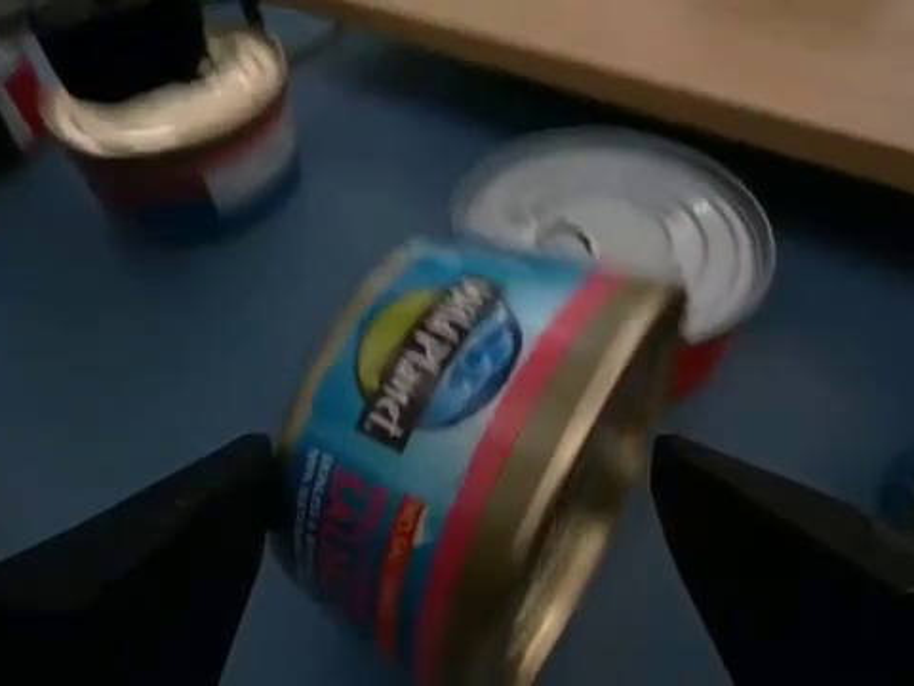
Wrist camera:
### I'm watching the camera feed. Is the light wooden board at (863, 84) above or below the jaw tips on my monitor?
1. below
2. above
2

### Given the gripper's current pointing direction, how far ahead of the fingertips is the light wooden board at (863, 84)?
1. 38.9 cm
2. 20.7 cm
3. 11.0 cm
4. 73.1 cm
3

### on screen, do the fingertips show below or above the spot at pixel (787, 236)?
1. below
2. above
1

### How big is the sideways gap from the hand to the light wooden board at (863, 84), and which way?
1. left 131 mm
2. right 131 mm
2

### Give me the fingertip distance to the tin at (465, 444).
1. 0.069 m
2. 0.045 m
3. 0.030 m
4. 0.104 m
3

